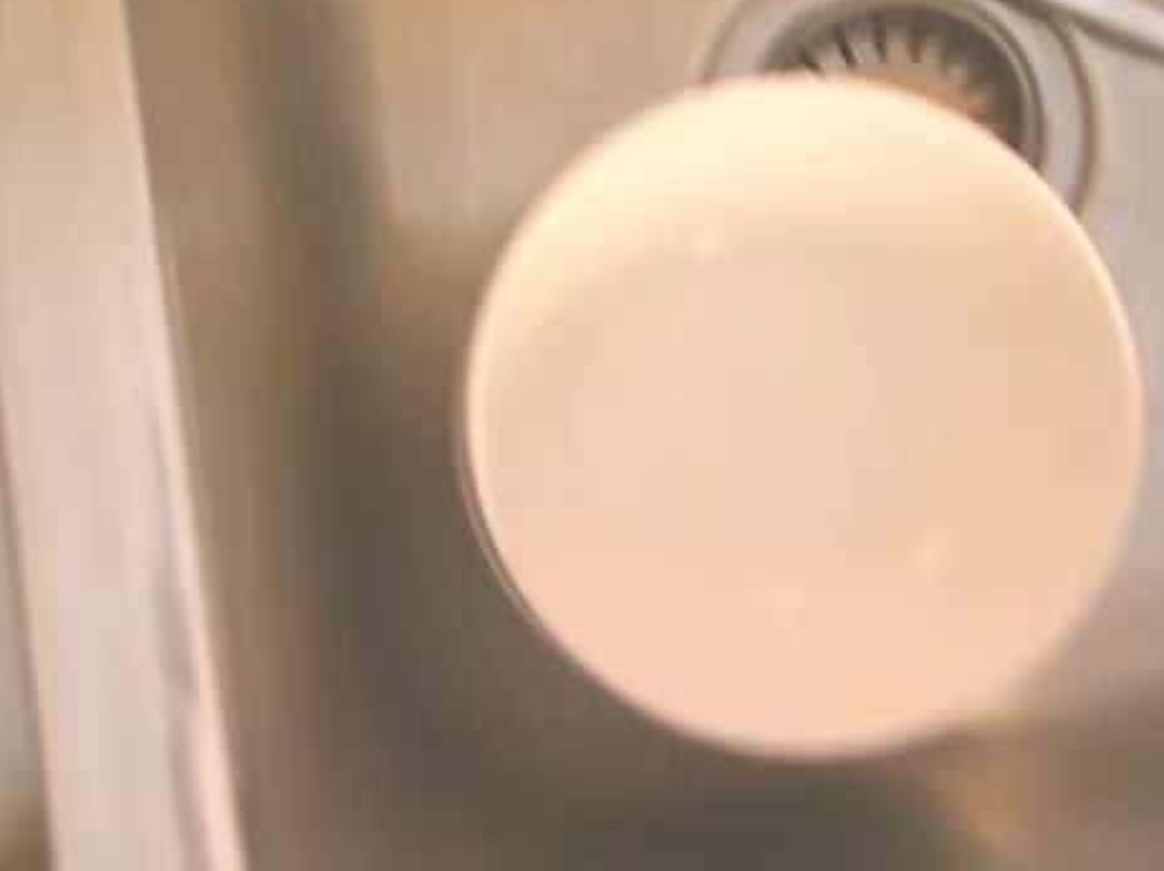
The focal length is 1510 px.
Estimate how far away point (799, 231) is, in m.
0.353
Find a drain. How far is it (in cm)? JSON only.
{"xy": [834, 13], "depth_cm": 43.8}
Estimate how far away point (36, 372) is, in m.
0.238
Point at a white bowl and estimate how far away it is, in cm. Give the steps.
Location: (801, 402)
Edge pixels: (564, 178), (1045, 658)
Apparent size = sqrt((1045 - 564)^2 + (658 - 178)^2) = 680 px
Physical size ≈ 15.1 cm
Depth = focal length * physical size / apparent size = 1510 * 15.1 / 680 = 33.5 cm
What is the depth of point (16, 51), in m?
0.239
